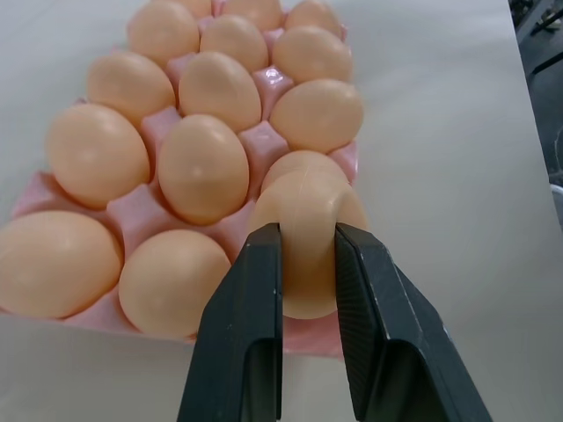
- i need the depth for the point at column 329, row 143
(in mm)
= 168
- For this image, is the point at column 215, row 197 less than 350 millimeters away from the camera? (yes/no)
= yes
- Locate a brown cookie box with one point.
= no brown cookie box visible
- Is the front-row egg at column 171, row 280 farther from the camera than the point at column 186, row 222? (yes/no)
= no
